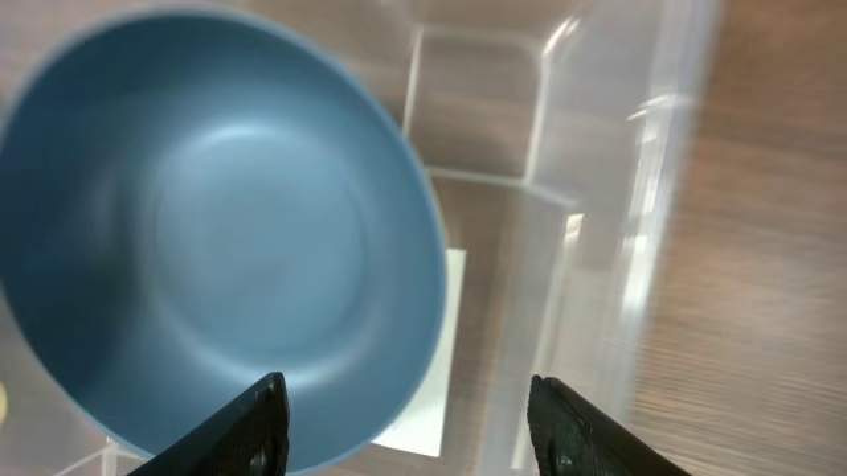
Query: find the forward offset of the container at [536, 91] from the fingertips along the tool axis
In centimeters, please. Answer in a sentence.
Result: The forward offset of the container at [536, 91] from the gripper's fingertips along the tool axis is 15.7 centimeters.
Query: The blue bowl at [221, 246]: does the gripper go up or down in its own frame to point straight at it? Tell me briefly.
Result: Shift down.
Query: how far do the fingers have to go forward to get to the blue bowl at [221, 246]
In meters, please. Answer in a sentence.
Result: Along the tool axis, the blue bowl at [221, 246] sits beyond the tool tip by 0.139 meters.
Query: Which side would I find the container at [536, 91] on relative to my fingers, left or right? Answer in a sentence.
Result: Relative to the end effector, the container at [536, 91] falls on the right.
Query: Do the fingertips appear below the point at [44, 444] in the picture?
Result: No.
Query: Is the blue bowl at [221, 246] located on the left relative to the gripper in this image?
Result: Yes.
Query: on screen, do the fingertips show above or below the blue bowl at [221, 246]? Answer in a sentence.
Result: In the shot, the fingertips are below the blue bowl at [221, 246].
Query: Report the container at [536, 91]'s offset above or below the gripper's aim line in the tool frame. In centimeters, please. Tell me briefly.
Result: Move the gripper 4.8 centimeters up.
